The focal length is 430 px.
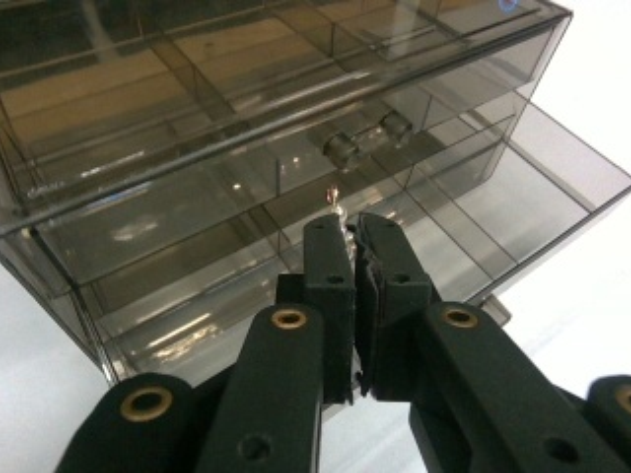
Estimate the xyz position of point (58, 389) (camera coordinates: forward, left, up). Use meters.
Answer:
(0.177, 0.109, -0.065)

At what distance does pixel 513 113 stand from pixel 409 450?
16.7 cm

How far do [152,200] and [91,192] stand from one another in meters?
0.017

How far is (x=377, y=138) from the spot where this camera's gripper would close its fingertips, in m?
0.059

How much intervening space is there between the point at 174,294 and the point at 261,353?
0.149 metres

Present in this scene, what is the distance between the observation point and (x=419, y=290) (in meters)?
0.077

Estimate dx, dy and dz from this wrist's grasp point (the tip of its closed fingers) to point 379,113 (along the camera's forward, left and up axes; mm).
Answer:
(40, -15, 50)

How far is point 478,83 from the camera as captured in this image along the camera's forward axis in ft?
0.593

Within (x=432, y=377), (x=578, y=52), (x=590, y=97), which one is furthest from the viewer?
(x=578, y=52)

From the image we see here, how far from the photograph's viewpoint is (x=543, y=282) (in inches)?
8.82

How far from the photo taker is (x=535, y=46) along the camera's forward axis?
18.8 centimetres

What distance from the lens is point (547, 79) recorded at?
343 millimetres

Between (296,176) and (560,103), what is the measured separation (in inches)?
10.60

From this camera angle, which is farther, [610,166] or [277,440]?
[610,166]

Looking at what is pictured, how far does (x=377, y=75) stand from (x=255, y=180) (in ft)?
0.183

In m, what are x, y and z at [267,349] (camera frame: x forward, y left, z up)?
(0.064, 0.007, -0.017)

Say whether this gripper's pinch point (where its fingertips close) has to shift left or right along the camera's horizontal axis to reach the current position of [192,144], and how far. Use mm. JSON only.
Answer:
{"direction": "left", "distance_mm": 43}

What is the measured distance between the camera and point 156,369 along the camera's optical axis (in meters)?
0.181

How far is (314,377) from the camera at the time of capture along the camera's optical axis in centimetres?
5.9

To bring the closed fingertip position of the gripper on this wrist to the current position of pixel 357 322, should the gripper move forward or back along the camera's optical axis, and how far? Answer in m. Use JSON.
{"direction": "back", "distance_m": 0.023}

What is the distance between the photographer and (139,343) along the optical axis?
0.186m

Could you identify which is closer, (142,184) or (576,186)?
(142,184)

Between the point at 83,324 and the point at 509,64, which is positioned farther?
the point at 509,64

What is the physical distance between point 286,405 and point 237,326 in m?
0.147

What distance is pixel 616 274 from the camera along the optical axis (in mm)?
230

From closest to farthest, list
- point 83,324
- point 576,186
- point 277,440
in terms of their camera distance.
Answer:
1. point 277,440
2. point 83,324
3. point 576,186

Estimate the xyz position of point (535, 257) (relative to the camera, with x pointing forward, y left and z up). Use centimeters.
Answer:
(16.5, -8.4, -0.8)
